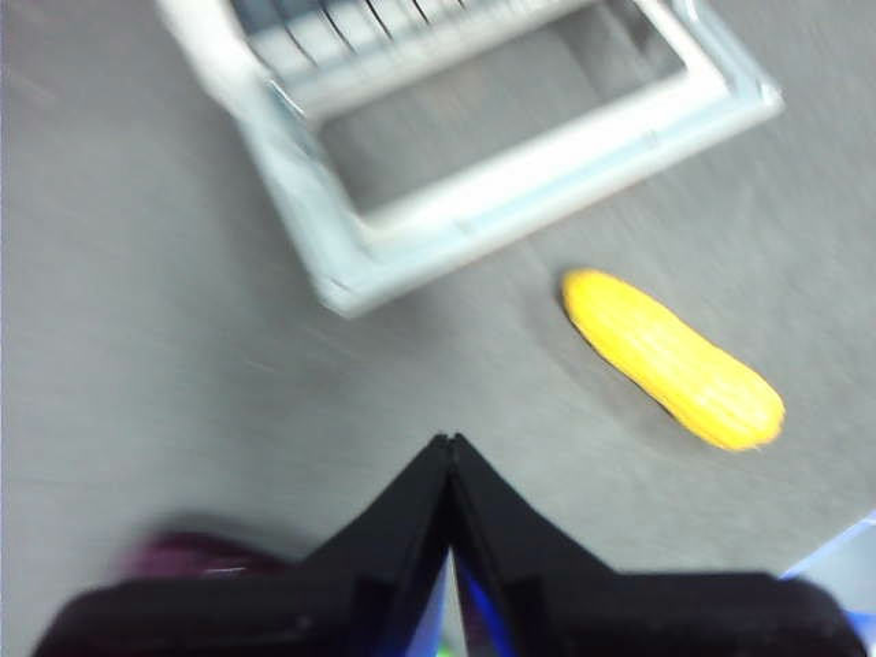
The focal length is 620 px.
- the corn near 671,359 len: 13.6 centimetres
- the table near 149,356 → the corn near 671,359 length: 29.1 centimetres
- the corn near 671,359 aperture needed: 4.1 centimetres
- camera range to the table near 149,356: 36.0 centimetres
